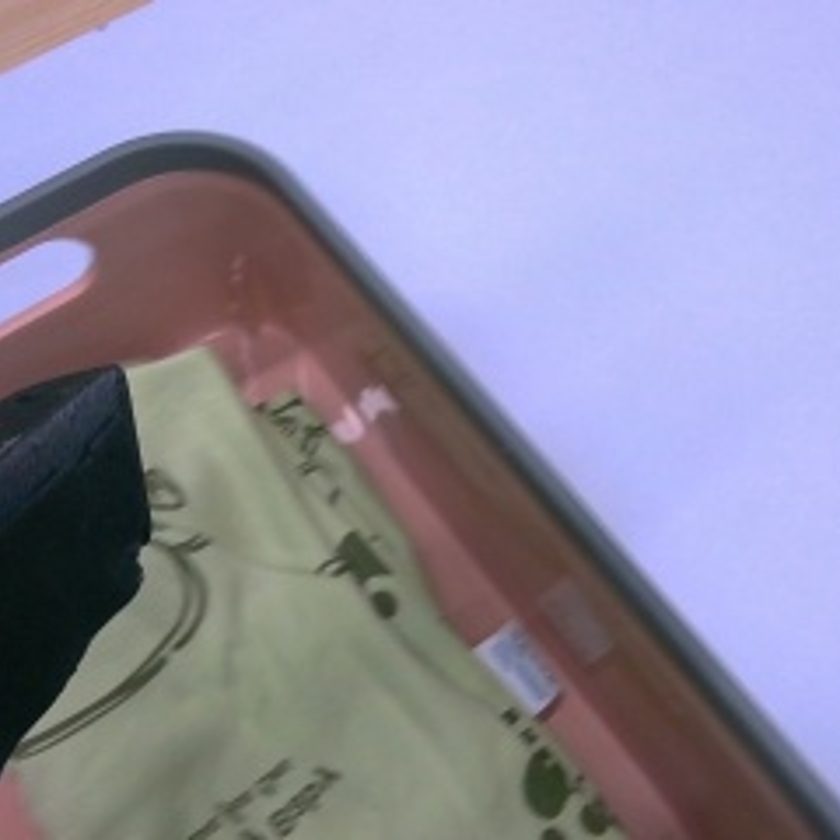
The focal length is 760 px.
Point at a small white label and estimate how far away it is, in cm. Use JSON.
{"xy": [505, 652], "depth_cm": 23.4}
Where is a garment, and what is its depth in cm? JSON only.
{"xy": [281, 708], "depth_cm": 20.4}
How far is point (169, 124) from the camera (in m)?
0.334
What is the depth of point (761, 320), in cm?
29.7
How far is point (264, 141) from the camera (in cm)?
33.1
